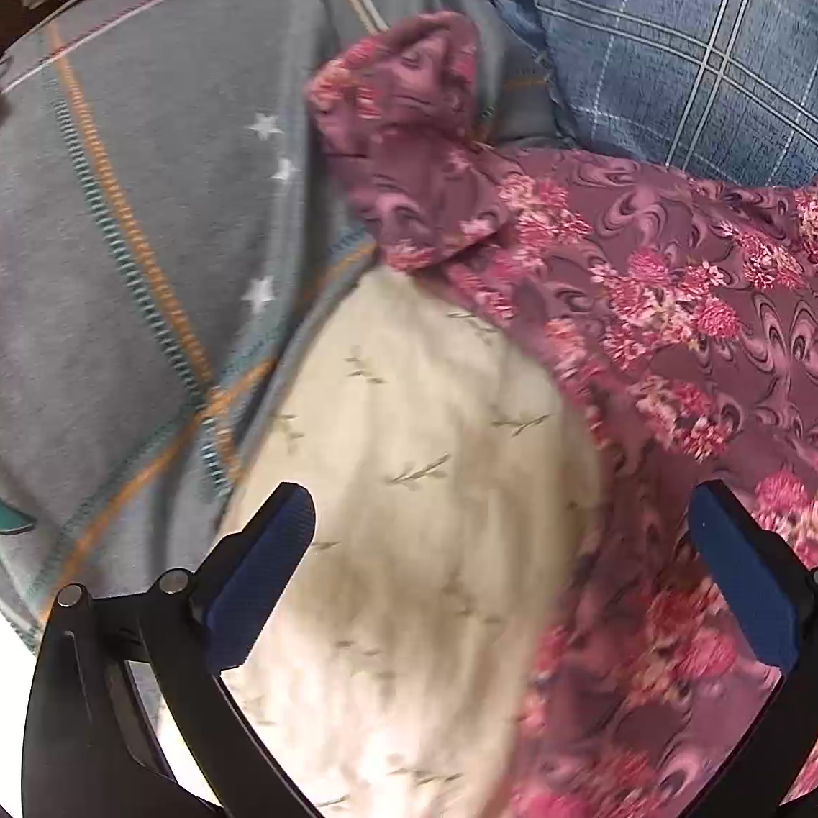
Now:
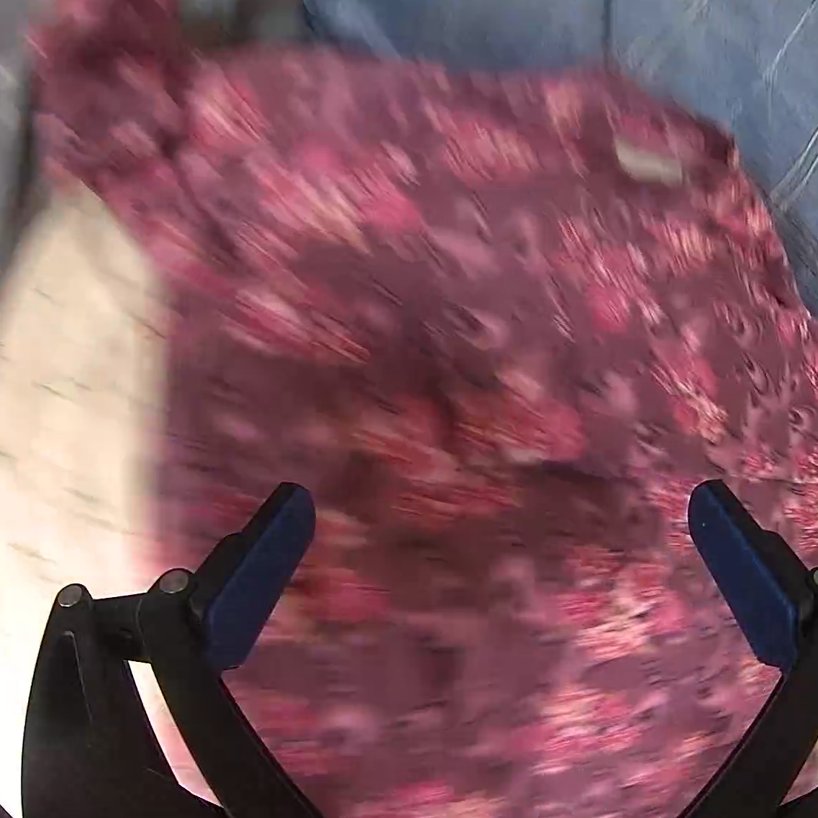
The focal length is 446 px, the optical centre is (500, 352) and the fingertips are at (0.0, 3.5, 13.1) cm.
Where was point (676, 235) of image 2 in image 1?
out of view
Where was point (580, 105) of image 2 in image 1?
out of view
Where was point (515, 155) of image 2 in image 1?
[787, 266]
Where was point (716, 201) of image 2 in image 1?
out of view
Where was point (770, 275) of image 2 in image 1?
out of view
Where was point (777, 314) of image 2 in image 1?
out of view
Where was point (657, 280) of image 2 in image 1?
out of view
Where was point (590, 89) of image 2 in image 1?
out of view
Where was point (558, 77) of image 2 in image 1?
[808, 195]
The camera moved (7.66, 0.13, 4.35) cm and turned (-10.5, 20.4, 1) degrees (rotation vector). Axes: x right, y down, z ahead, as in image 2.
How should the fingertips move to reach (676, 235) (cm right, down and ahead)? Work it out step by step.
Same point in image 1: out of view, so can't triangulate
Estimated depth ≈ 25.3 cm
Right of the camera ≈ 10.8 cm
Down from the camera ≈ -7.2 cm
Offset = (right, down, depth) - fingertips = (10.8, -7.2, 25.3) - (0.0, 3.5, 13.1) = (10.8, -10.7, 12.2) cm
Is that point where the fingertips would close? no
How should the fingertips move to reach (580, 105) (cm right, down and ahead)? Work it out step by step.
Same point in image 1: out of view, so can't triangulate
Estimated depth ≈ 21.9 cm
Right of the camera ≈ 4.4 cm
Down from the camera ≈ -13.9 cm
Offset = (right, down, depth) - fingertips = (4.4, -13.9, 21.9) - (0.0, 3.5, 13.1) = (4.4, -17.4, 8.8) cm
Is that point where the fingertips would close? no
